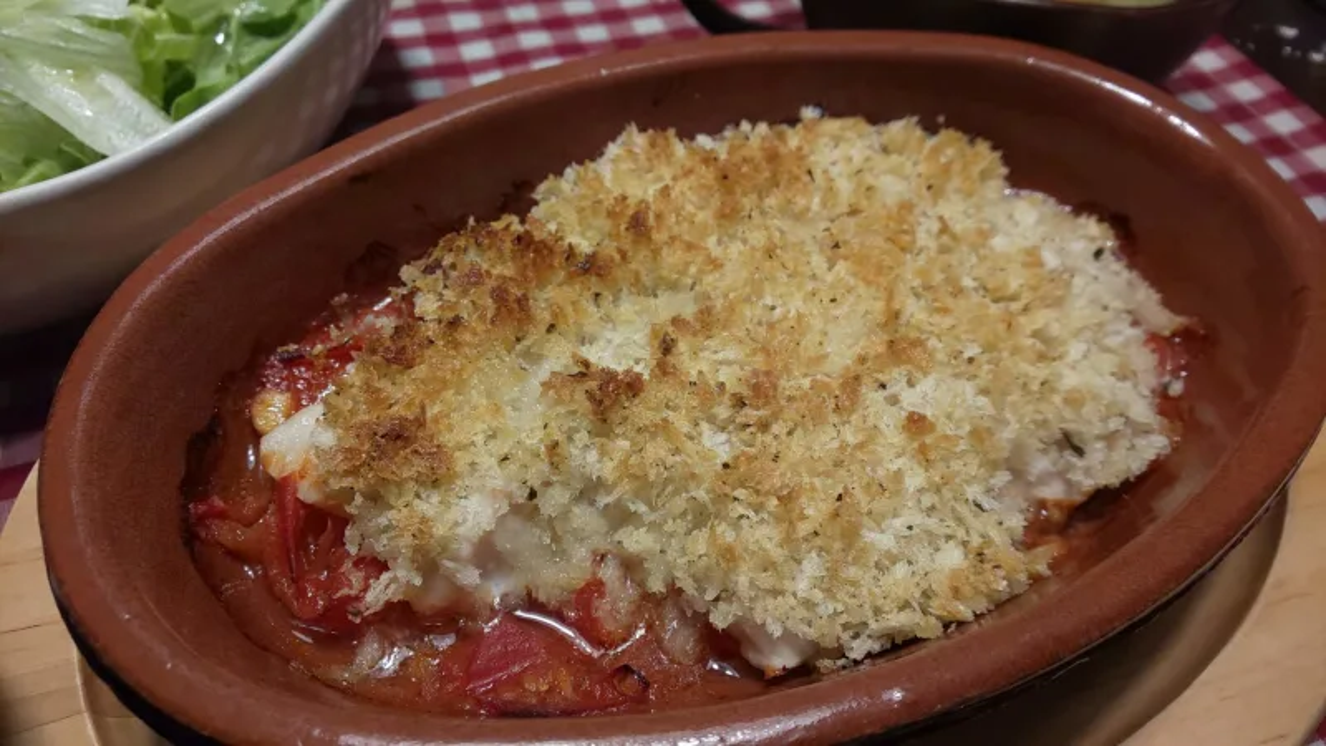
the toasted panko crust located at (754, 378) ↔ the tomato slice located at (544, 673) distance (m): 0.06
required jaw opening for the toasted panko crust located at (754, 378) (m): 0.08
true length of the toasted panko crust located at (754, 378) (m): 0.14
